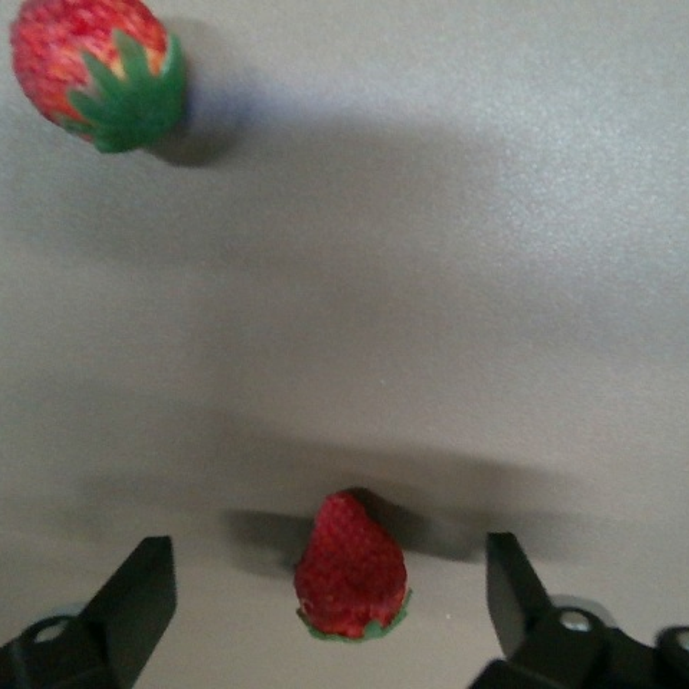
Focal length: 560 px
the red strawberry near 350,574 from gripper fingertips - 0.023 meters
